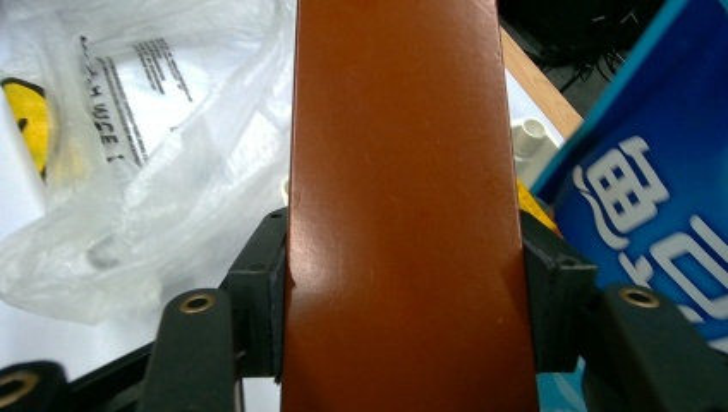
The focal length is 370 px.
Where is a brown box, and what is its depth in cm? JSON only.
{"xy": [399, 172], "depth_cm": 8.0}
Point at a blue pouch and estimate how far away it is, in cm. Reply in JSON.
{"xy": [653, 198], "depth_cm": 14.6}
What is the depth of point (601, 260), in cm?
16.9
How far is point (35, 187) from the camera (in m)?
0.28
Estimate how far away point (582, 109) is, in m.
1.42
